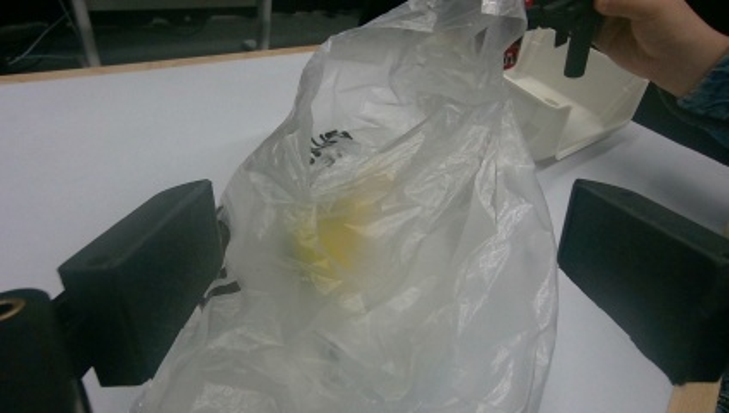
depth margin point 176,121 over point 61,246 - 11 centimeters
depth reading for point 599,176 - 46 centimeters
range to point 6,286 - 20 centimeters
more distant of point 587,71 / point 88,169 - point 587,71
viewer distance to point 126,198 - 26 centimeters
